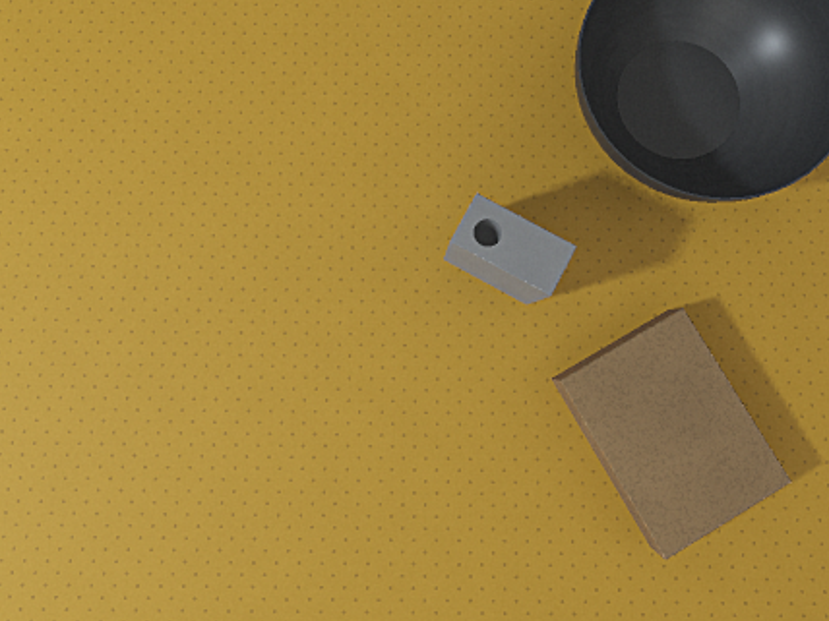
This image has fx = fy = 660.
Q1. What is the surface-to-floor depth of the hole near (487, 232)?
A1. 1.8 cm

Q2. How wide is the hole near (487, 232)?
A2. 1.5 cm

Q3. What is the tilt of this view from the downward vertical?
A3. 3°

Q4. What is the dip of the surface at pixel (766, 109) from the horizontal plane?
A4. 38°

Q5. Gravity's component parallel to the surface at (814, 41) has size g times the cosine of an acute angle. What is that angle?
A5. 24°

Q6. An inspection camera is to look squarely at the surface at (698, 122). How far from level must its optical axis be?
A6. 90°

